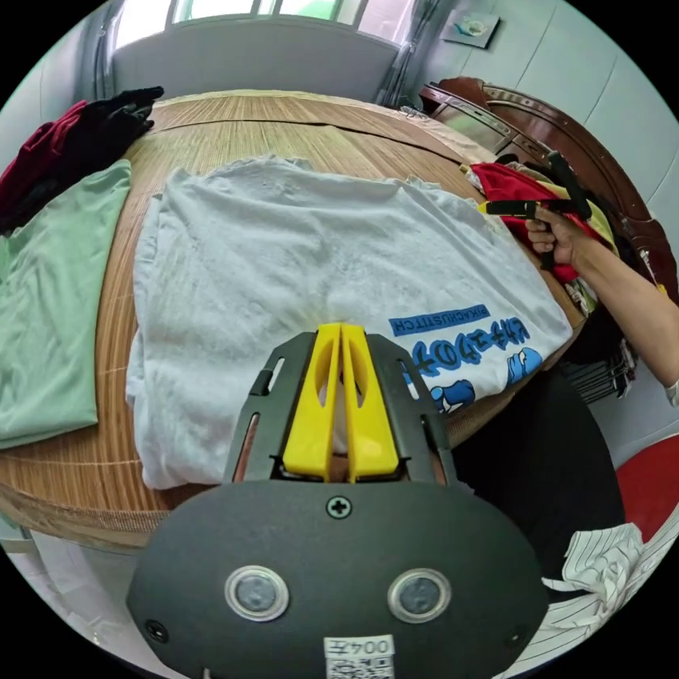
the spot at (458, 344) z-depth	0.24 m
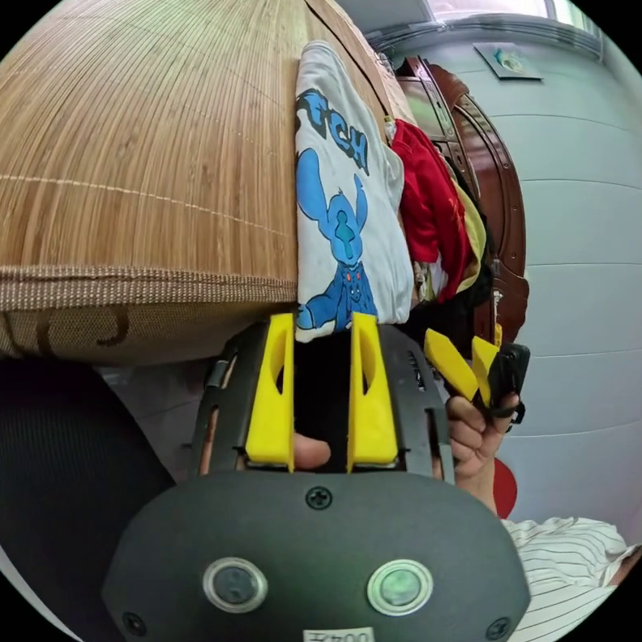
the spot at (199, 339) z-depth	0.16 m
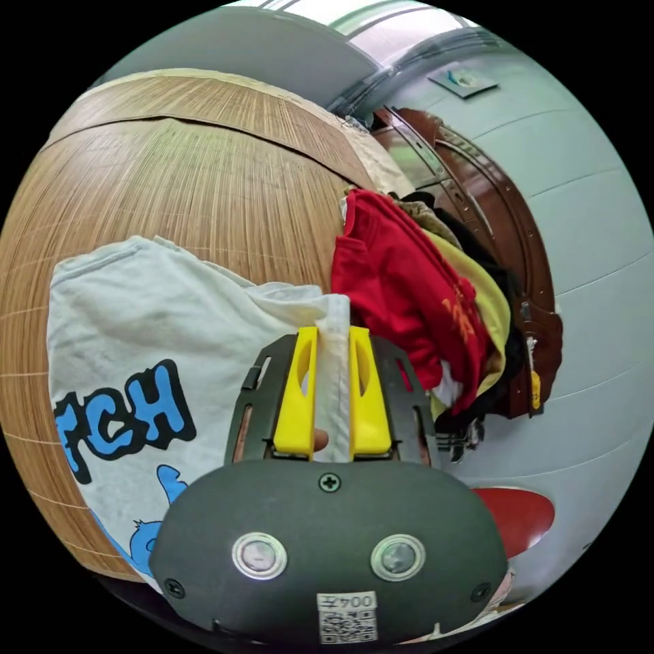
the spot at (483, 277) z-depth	0.41 m
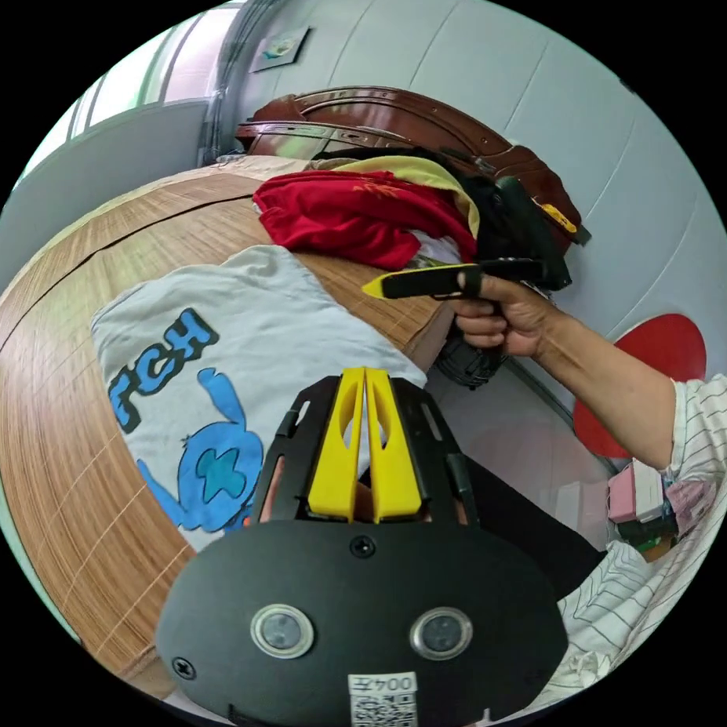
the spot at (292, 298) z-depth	0.31 m
